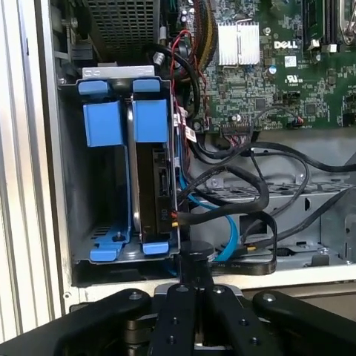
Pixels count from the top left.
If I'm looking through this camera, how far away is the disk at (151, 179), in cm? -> Around 19.3 centimeters
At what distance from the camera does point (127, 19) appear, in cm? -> Around 22.2 centimeters
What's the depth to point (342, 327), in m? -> Around 0.085 meters
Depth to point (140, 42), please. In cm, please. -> Around 27.2 centimeters
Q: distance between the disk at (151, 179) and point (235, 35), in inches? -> Around 8.2 inches
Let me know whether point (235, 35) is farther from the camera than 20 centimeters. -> Yep
